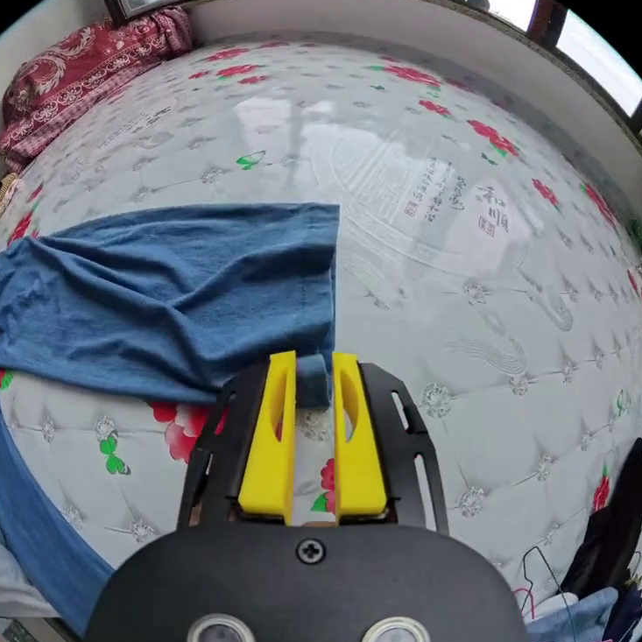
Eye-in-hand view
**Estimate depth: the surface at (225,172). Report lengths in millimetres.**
254 millimetres

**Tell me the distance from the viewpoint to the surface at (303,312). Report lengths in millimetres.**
192 millimetres

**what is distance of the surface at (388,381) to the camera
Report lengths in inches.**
3.7 inches

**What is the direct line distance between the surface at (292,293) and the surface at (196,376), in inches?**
4.0 inches

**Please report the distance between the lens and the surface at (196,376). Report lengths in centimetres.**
16.8 centimetres

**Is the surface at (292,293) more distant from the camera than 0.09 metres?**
yes

